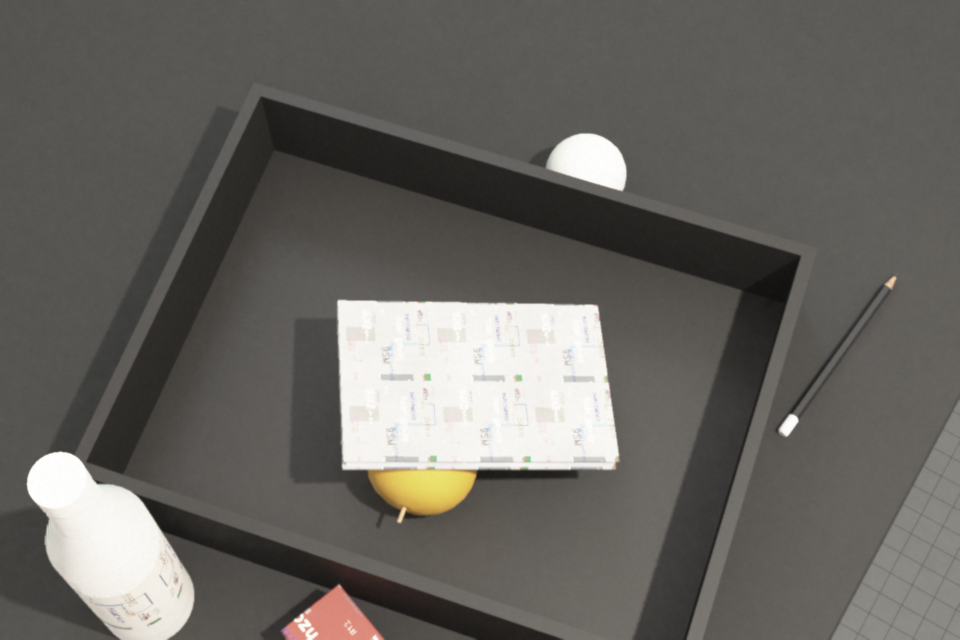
From where this photo was taken, how far away is the surface at [731, 466]?
A. 106.9 centimeters B. 59.5 centimeters
Answer:
A.
In terms of depth, which comes first from the camera: the bottle @ [111, 551] or the surface at [715, 484]?
A. the surface at [715, 484] B. the bottle @ [111, 551]
Answer:
B.
Is distance camera to the book @ [473, 386] smaller than 70 centimeters?
A. Yes B. No
Answer:
B.
Need depth of the pencil @ [836, 358] from the camera.
A. 190.0 centimeters B. 570.7 centimeters C. 109.6 centimeters D. 329.3 centimeters
Answer:
C.
Guess how far the surface at [764, 51] is from the lens.
A. 121.0 centimeters B. 29.0 centimeters C. 59.3 centimeters
Answer:
A.
